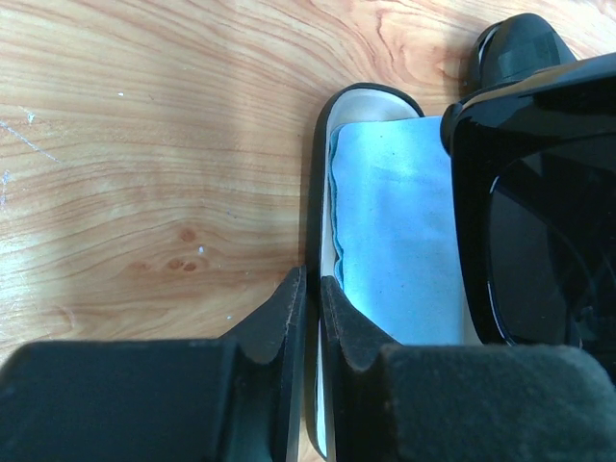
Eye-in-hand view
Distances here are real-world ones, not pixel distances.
distance between pixel (223, 64) and pixel (287, 18): 1.4 in.
pixel (31, 73) observed depth: 4.2 in.
larger camera distance pixel (441, 48) or pixel (286, 267): Pixel (441, 48).
pixel (129, 157) z distance from camera: 4.8 in.
closest between pixel (401, 106) and pixel (223, 64): Pixel (223, 64).
camera-to-pixel (287, 18) distance: 5.9 in.
